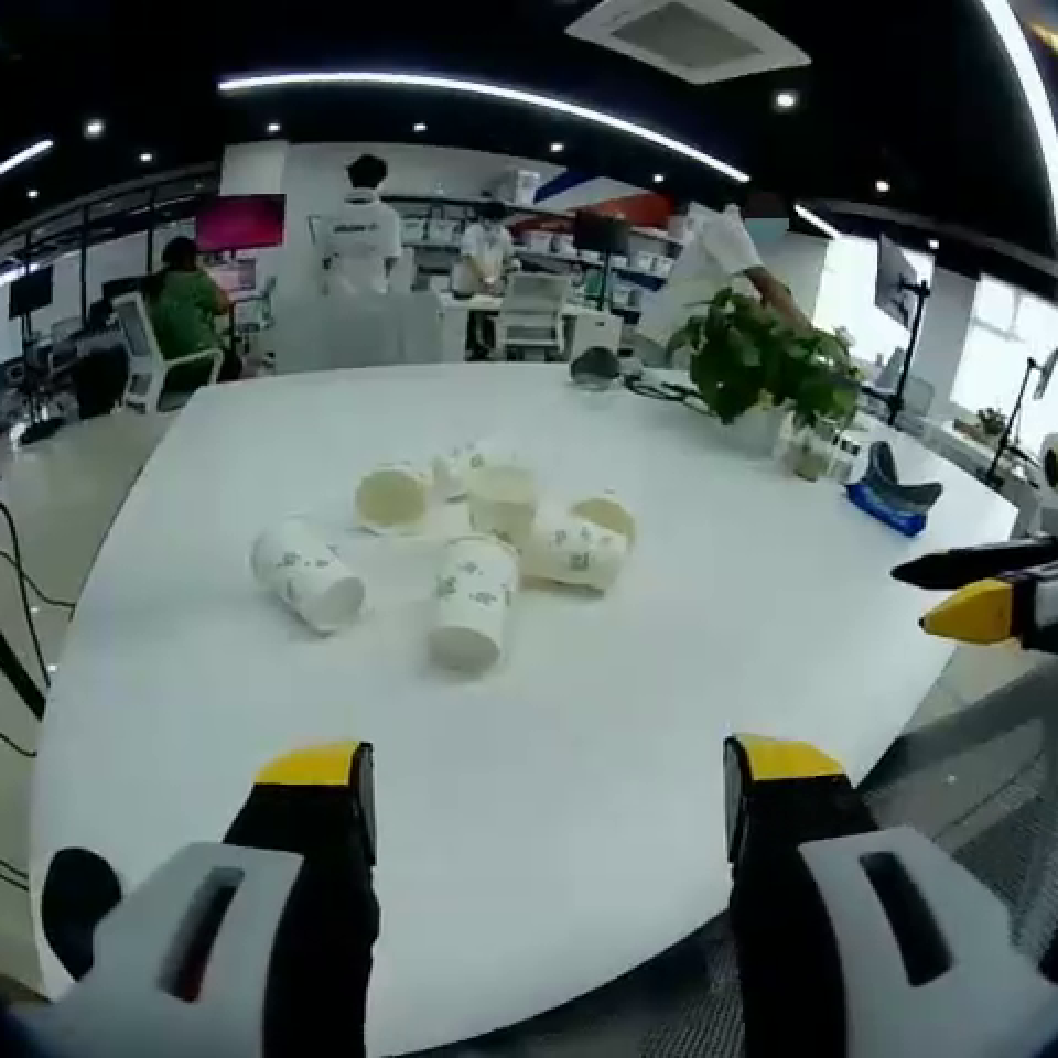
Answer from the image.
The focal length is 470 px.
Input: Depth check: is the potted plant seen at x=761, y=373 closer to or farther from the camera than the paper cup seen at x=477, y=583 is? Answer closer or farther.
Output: Farther
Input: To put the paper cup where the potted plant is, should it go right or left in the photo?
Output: Right
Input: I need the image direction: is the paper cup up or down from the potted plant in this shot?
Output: Down
